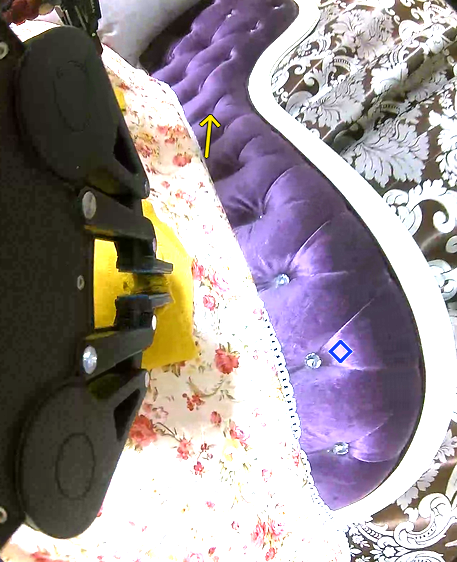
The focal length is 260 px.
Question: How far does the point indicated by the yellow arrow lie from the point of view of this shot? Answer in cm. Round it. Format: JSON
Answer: {"answer_cm": 43}

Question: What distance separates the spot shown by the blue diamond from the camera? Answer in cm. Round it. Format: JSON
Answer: {"answer_cm": 22}

